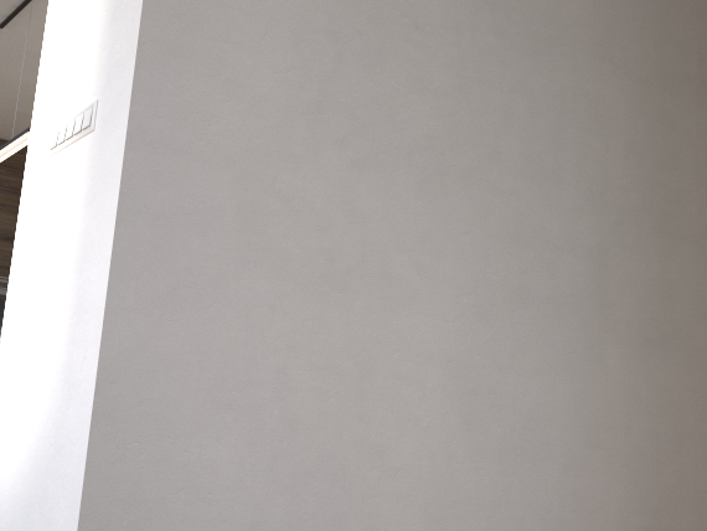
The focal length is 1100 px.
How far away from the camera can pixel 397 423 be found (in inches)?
114

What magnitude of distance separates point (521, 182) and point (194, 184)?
106 centimetres

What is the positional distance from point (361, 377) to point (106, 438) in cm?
69

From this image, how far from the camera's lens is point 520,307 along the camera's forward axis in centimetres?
319

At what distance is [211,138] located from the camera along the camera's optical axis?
2699 millimetres

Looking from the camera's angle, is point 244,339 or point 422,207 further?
point 422,207

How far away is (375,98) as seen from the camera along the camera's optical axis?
2.99 m

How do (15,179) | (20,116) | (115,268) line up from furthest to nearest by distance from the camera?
(15,179) > (20,116) > (115,268)

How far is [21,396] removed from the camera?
9.42 ft

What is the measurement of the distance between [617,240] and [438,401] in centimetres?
90

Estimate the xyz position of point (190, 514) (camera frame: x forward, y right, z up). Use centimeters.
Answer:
(254, -37, -57)

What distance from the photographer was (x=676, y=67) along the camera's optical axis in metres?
3.74

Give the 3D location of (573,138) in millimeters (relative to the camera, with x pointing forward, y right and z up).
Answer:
(3404, 690, 399)

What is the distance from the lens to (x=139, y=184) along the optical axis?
8.47 ft

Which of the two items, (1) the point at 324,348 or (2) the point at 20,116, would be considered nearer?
(1) the point at 324,348

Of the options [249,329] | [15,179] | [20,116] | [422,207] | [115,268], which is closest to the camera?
[115,268]

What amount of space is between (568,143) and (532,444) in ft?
3.10

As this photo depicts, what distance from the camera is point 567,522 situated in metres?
3.18

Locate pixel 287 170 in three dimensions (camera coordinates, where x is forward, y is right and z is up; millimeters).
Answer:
(2807, -166, 240)

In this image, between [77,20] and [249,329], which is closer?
[249,329]

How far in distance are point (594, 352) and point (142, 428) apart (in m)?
1.47

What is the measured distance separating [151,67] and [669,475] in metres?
2.04

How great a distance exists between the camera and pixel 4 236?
7247mm
